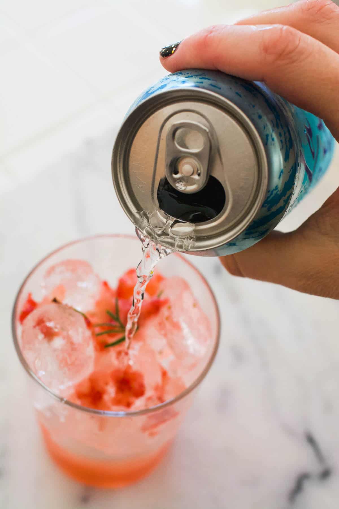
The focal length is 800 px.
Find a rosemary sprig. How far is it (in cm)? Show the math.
Position in the image: (112, 325)
Edge pixels: (105, 347), (117, 297)
Span in the image = √((117 - 105)² + (347 - 297)²) = 51 px
Real span ≈ 2.4 cm
Distance = focal length · real span / span in the image = 800 · 2.4 / 51 = 37.6 cm
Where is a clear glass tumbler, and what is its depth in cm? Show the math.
Position in the image: (112, 430)
Edge pixels: (103, 485), (122, 237)
Span in the image = √((122 - 103)² + (485 - 237)²) = 249 px
Real span ≈ 11.2 cm
Distance = focal length · real span / span in the image = 800 · 11.2 / 249 = 36.0 cm
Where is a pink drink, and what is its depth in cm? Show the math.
Position in the image: (99, 363)
Edge pixels: (109, 485), (115, 239)
Span in the image = √((115 - 109)² + (485 - 239)²) = 246 px
Real span ≈ 11.1 cm
Distance = focal length · real span / span in the image = 800 · 11.1 / 246 = 36.1 cm
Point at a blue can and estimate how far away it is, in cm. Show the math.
Position in the image: (215, 161)
Edge pixels: (113, 175), (333, 146)
Span in the image = √((333 - 113)² + (175 - 146)²) = 222 px
Real span ≈ 7.6 cm
Distance = focal length · real span / span in the image = 800 · 7.6 / 222 = 27.4 cm
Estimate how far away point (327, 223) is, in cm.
32.1
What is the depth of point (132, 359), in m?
0.36
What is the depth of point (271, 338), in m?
0.43
